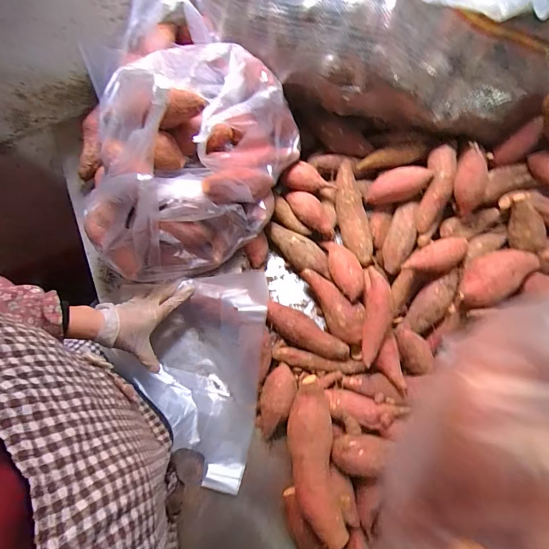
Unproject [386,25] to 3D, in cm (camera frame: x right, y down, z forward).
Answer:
(16.9, -37.4, 55.1)

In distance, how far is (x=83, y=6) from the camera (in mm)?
626

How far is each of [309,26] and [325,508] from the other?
692 mm

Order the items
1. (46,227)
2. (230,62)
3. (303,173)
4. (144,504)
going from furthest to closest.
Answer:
(46,227) → (303,173) → (230,62) → (144,504)

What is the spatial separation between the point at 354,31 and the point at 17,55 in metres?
0.602

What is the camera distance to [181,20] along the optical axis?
73.1 cm

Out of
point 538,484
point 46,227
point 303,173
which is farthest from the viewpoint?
point 46,227

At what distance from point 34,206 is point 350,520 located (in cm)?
100.2

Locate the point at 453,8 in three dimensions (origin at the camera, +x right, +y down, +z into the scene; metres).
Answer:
(0.263, -0.391, 0.540)

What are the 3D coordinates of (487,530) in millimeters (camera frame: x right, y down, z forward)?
(132, 160, 228)

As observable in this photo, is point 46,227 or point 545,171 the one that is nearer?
point 545,171

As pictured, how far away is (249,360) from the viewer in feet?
1.944

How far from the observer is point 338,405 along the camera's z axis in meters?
0.575

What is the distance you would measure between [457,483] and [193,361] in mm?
479

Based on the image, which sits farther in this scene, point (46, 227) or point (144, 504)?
point (46, 227)

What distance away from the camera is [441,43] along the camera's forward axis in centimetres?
56.7

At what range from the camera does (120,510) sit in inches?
9.52

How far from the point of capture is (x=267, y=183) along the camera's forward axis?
64.1 centimetres

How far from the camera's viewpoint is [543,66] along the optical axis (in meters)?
0.592

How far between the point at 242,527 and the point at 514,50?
0.854m

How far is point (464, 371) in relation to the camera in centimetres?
25.9

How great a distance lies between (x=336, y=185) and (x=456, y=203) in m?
0.209
